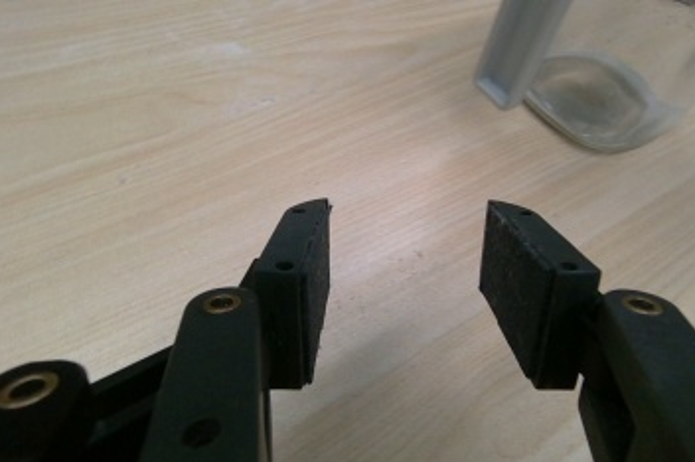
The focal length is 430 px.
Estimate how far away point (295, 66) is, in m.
0.20
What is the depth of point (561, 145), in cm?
18.9
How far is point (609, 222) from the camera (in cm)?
16.6
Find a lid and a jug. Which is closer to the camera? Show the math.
Lid: at (528, 44), depth ≈ 14.7 cm
Jug: at (638, 83), depth ≈ 21.9 cm
Comparison: 14.7 < 21.9
Closer to the camera: lid
